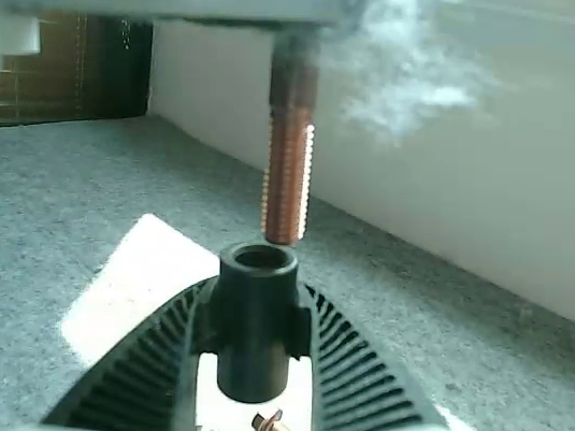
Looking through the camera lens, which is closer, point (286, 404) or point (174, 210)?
point (286, 404)

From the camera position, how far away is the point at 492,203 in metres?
0.464

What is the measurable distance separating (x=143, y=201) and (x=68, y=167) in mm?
116

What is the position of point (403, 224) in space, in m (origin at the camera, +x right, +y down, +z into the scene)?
(0.126, 0.009, 0.529)

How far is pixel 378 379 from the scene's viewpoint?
90mm

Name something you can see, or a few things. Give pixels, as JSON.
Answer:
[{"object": "black sleeve", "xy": [259, 264]}]

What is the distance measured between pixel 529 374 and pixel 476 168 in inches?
7.51

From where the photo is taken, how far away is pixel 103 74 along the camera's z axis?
0.702 metres

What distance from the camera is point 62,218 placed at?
1.451 feet

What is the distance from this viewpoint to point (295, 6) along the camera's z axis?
0.262 feet

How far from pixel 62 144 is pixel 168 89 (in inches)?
7.71

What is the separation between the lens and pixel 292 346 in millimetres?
119

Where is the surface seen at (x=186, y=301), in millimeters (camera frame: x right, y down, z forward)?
(-24, 20, 116)

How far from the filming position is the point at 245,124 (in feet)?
2.128

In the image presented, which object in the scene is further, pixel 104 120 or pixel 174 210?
pixel 104 120

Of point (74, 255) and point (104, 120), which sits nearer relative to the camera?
point (74, 255)

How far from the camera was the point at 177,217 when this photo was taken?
0.484m

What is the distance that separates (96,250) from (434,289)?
0.301 m
